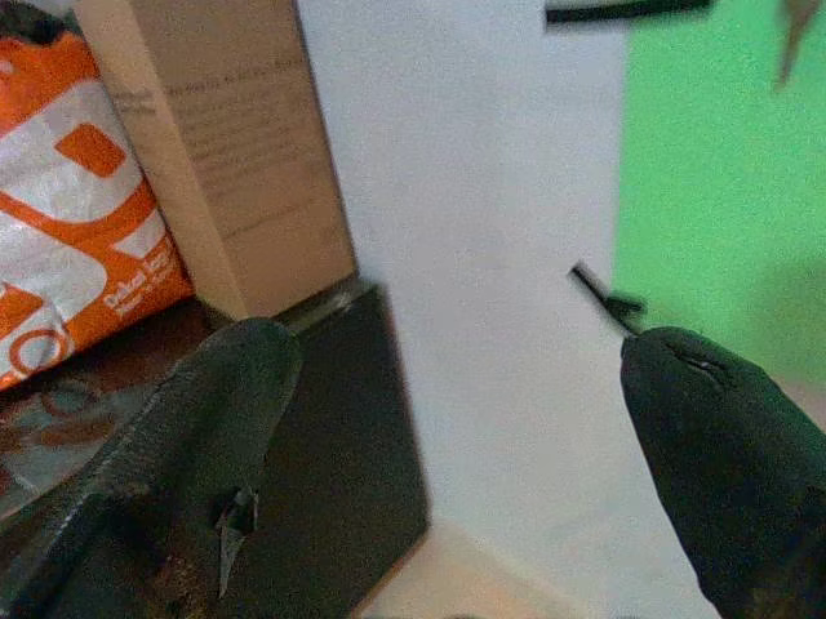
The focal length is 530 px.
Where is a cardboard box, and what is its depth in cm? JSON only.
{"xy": [226, 142], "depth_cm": 51.9}
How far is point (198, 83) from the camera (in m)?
0.488
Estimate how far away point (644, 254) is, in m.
0.412
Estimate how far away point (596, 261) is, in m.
0.445
